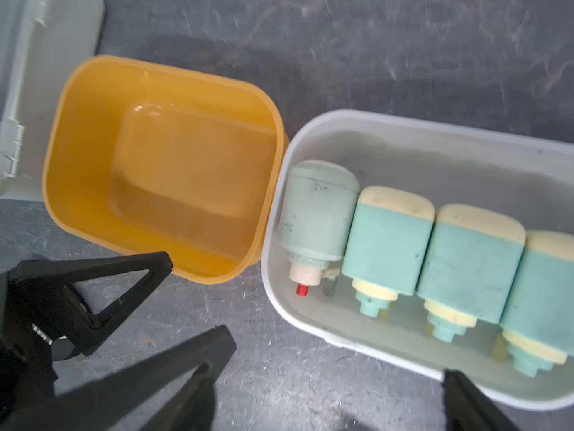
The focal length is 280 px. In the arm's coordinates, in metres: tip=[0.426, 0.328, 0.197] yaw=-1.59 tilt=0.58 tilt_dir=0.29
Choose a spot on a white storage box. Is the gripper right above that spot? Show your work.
White storage box: pixel (562, 188)
Going straight down, the gripper lands at: (360, 317)
Error right in the picture ≈ 0.155 m
Error up in the picture ≈ 0.098 m
Picture right, in the arm's axes = (cos(yaw), sin(yaw)) = (cos(-1.59), sin(-1.59)) = (-0.019, -1.000)
Picture up, in the arm's axes = (-sin(yaw), cos(yaw)) = (1.000, -0.019)
Move = error right × picture right + error up × picture up = 0.155 × (-0.019, -1.000) + 0.098 × (1.000, -0.019) = (0.095, -0.157) m
Goal = tip + move = (0.426, 0.328) + (0.095, -0.157) = (0.521, 0.171) m
Distance to move = √(0.095² + (-0.157)²) = 0.184 m
Lined up (within 0.02 m)? 0.184 ≥ 0.02, so no
